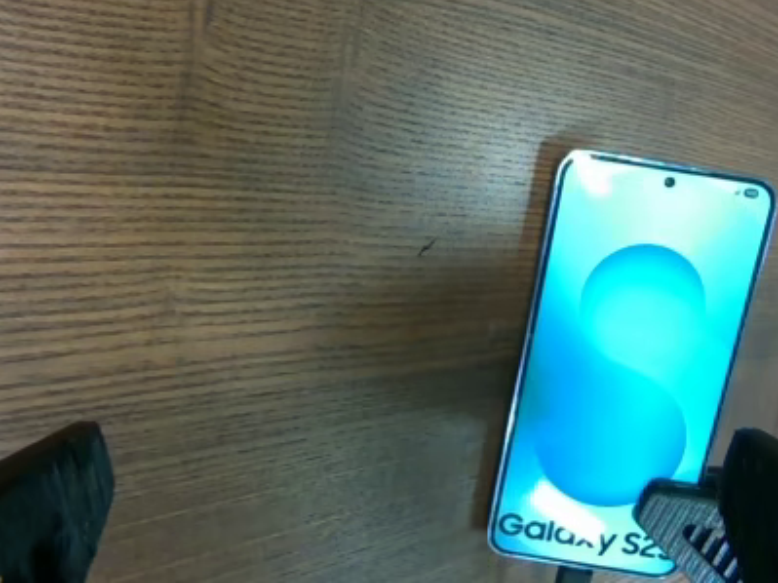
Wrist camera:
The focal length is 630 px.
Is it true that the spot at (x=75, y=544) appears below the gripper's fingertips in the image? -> Yes.
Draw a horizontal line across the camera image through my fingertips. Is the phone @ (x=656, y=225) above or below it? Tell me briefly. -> The phone @ (x=656, y=225) appears above the fingertips in the camera image.
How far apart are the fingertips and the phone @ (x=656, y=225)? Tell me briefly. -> The Euclidean distance from the gripper fingertips to the phone @ (x=656, y=225) is 131 millimeters.
